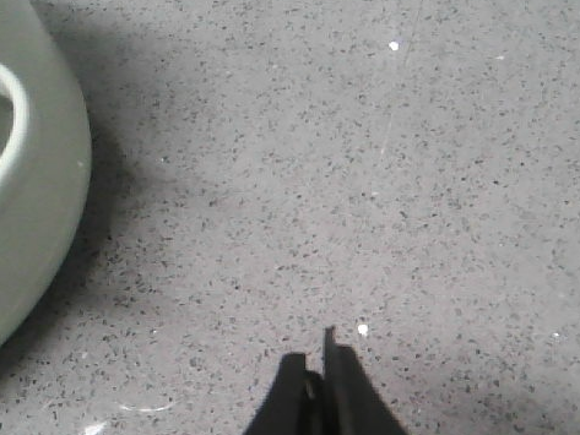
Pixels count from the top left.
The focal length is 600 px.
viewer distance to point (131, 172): 318 millimetres
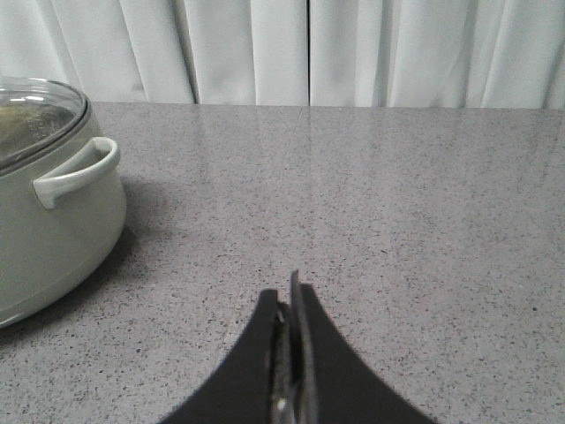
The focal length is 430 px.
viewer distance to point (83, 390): 303 millimetres
